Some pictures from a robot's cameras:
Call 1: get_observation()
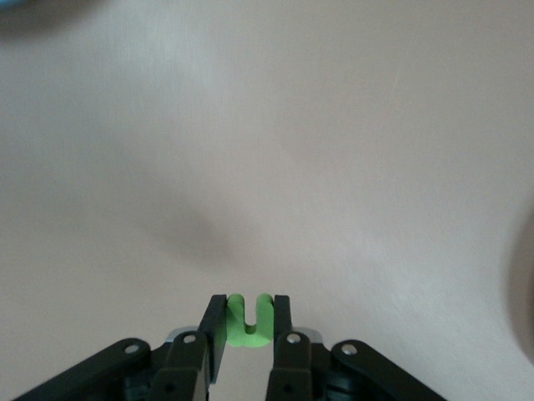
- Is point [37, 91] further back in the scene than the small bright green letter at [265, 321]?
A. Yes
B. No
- A.
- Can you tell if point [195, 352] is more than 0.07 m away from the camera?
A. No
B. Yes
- B.
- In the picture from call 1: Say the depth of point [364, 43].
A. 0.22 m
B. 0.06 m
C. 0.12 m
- A.
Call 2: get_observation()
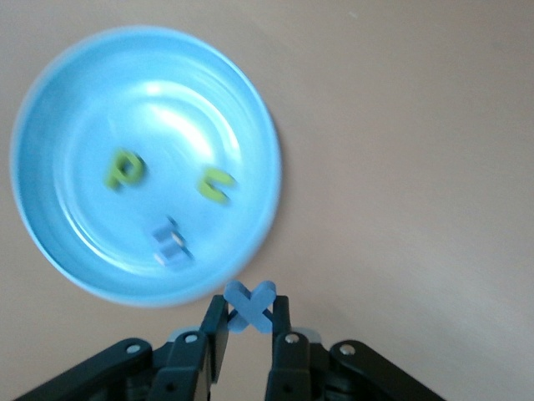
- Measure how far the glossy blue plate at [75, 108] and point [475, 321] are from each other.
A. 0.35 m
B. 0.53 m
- A.
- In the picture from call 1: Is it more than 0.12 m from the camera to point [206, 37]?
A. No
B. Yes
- B.
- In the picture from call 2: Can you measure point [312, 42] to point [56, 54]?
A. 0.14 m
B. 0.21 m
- B.
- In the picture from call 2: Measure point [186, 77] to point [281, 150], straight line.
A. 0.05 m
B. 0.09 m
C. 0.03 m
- B.
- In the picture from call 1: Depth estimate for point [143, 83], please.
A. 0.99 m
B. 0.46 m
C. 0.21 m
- C.
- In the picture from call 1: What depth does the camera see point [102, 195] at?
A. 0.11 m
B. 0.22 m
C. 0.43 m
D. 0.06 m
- B.
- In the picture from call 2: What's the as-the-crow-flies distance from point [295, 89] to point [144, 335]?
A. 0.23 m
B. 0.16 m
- A.
